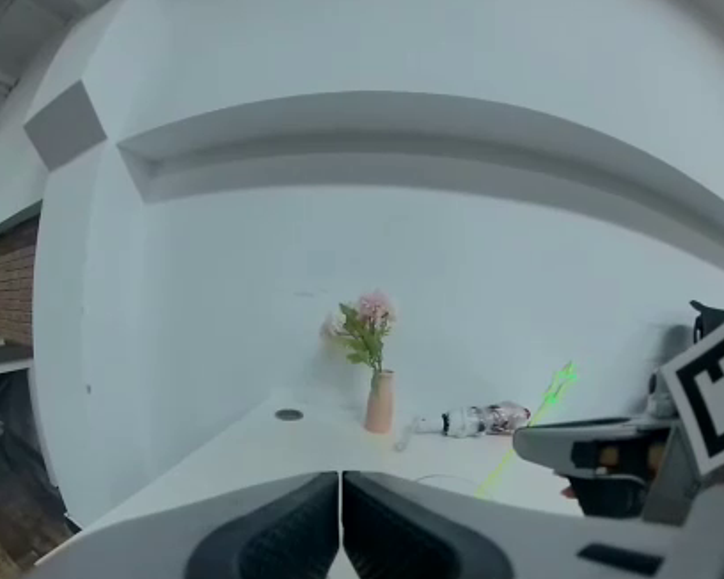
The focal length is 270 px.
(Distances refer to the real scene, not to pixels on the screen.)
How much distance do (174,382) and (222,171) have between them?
25.55 inches

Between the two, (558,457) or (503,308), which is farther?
(503,308)

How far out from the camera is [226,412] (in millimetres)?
639

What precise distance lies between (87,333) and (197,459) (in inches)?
21.35

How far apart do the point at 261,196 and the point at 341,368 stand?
505 mm

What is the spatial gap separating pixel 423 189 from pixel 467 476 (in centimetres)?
63.0

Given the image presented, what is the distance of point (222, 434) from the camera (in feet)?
1.379

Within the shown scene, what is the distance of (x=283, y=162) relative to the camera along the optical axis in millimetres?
696

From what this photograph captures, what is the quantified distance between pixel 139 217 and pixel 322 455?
34.61 inches

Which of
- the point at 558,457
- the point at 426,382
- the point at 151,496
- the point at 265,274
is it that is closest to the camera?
the point at 558,457

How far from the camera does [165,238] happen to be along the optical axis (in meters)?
0.702

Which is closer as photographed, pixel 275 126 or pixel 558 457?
pixel 558 457

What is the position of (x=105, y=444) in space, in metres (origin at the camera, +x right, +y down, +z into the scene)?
(-0.758, 0.433, 0.497)

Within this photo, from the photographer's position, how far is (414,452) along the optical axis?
43.9 cm

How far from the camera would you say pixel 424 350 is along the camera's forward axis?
24.65 inches

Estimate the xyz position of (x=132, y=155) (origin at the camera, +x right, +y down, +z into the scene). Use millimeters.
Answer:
(-698, -456, 644)

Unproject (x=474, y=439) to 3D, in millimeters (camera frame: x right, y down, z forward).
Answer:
(249, 311, 498)

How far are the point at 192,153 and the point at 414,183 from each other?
67.3 centimetres

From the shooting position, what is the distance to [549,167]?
0.652m

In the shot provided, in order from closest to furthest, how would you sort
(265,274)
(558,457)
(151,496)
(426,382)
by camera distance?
1. (558,457)
2. (151,496)
3. (426,382)
4. (265,274)

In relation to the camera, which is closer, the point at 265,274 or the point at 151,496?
the point at 151,496

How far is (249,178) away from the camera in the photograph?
2.292 ft

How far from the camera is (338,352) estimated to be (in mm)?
638
